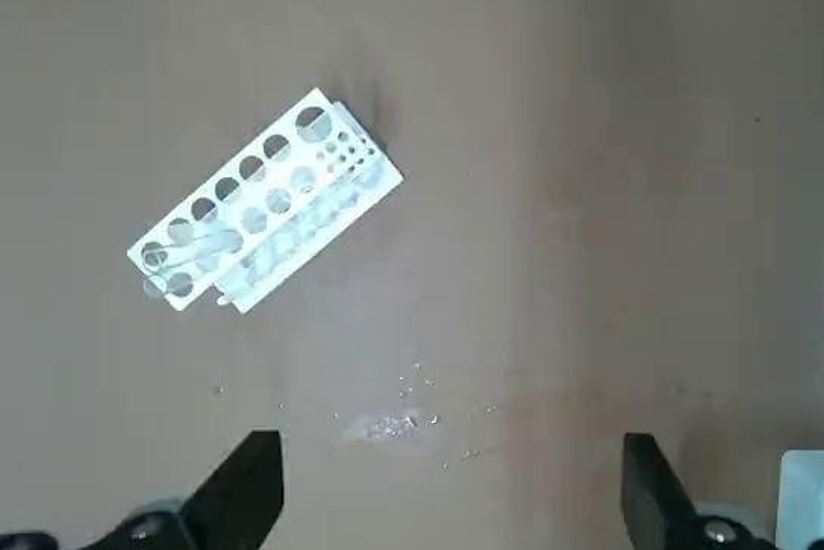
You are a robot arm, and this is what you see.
1. What's the forward offset of the white perforated rack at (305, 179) from the fingertips along the tool axis?
About 355 millimeters
2. on the wrist cam picture how far up or down is the white perforated rack from where the fingers aim
Up: 68 millimeters
3. Looking at the image, how far left or right of the fingertips is the white perforated rack?
Left: 153 millimeters
